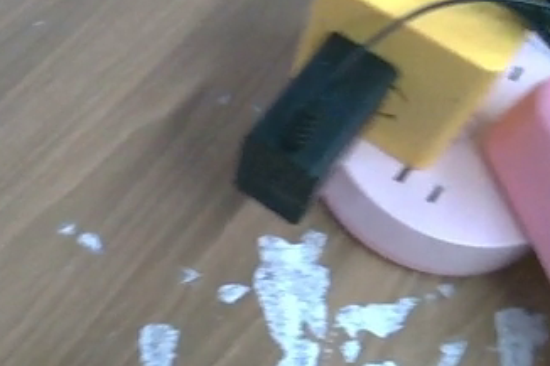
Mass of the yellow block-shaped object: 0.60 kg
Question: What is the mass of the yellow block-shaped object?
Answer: The yellow block-shaped object has a mass of 0.60 kg.

Question: Could you tell me the width of the black plug near <314, 127>?
Answer: approximately 2.5 cm

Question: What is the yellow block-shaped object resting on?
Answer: The round pale pink object with slots

Question: Give me a length estimate for the black plug near <314, 127>.
Answer: approximately 5.7 cm

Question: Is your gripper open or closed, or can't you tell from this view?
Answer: Can't tell; no gripper visible

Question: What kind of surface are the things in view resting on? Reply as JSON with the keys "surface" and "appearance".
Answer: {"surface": "wood-grain surface", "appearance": "brown with worn whitish patches"}

